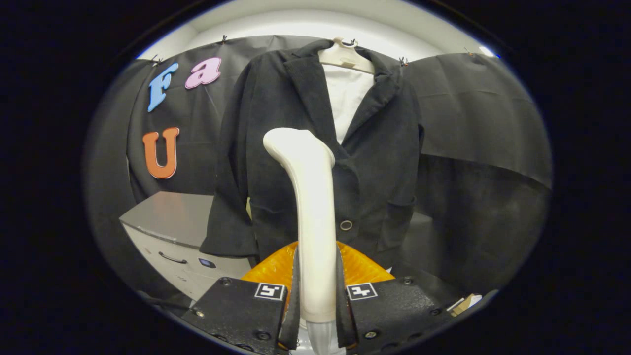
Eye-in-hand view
### Say whether point (232, 249) is located less than 54 cm from the camera that shot this. (Y/N)
Y

### Figure out whether point (211, 118) or point (252, 286) is nearer the camera.
point (252, 286)

### How far back from the lens is point (333, 110)?
24.8 cm

